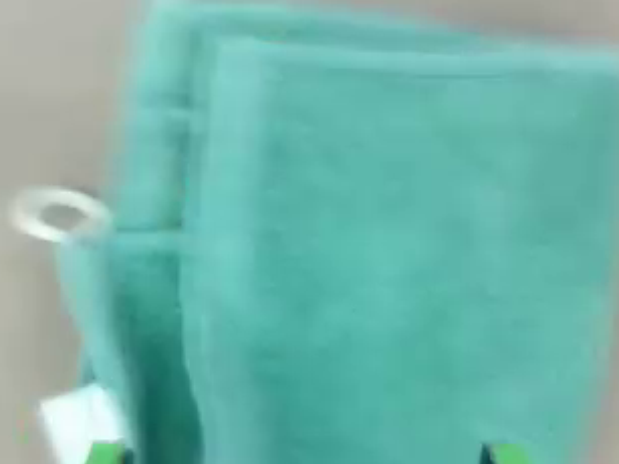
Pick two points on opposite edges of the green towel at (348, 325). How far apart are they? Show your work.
True size ≈ 20.1 cm
Edges: (64, 291), (607, 356)
Size in pixels = √((607 − 64)² + (356 − 291)²) = 547 px
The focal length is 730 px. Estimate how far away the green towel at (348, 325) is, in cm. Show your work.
Depth = focal length × true size ÷ size in pixels = 730 × 20.1 ÷ 547 = 26.8 cm
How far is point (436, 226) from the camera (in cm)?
24.7
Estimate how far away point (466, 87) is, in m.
0.240
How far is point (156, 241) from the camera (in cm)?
25.7
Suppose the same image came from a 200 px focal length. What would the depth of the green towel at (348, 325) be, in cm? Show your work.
Depth = focal length × true size ÷ size in pixels = 200 × 20.1 ÷ 547 = 7.3 cm
